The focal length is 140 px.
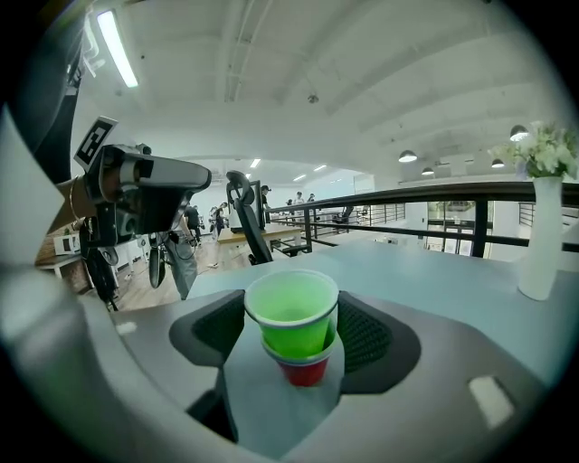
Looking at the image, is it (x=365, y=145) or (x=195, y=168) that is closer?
(x=195, y=168)

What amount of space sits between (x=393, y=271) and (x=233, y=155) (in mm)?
3058

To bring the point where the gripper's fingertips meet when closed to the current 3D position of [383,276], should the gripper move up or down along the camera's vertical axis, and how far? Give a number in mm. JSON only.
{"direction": "down", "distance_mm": 82}

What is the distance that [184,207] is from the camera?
0.16 m

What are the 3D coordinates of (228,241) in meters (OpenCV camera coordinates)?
(-0.505, 0.116, 1.049)

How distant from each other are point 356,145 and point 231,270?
5038 millimetres

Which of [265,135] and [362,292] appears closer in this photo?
[362,292]

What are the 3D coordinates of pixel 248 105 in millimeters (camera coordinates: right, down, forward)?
(-927, -2680, 2325)

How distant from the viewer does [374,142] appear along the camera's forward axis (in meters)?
4.11

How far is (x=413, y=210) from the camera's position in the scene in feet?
16.30

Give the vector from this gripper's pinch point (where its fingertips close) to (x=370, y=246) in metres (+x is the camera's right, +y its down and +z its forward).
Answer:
(0.389, 0.037, 0.491)

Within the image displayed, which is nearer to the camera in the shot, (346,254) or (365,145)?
(346,254)

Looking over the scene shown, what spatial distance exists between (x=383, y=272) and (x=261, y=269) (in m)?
0.39

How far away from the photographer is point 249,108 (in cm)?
235.1

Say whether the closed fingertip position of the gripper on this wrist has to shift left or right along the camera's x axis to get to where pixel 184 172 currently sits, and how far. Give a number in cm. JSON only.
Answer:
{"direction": "left", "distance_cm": 10.4}

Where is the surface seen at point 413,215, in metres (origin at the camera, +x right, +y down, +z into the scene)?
(5.654, -0.548, 5.010)

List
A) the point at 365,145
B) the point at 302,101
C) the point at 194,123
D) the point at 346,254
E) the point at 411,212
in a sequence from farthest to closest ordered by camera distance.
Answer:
the point at 411,212, the point at 365,145, the point at 302,101, the point at 194,123, the point at 346,254

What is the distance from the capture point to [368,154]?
414.3cm

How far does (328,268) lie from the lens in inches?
16.79

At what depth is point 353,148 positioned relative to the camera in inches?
149.77

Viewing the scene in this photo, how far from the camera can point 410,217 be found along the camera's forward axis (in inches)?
202.16

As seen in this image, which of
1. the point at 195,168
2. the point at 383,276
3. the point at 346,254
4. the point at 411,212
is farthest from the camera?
the point at 411,212

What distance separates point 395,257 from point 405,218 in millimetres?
6966

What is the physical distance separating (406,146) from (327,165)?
3323 millimetres

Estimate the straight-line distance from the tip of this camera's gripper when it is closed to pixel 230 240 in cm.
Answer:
106.8

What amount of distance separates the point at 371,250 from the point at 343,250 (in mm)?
125

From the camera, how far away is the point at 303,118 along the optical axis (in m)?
2.92
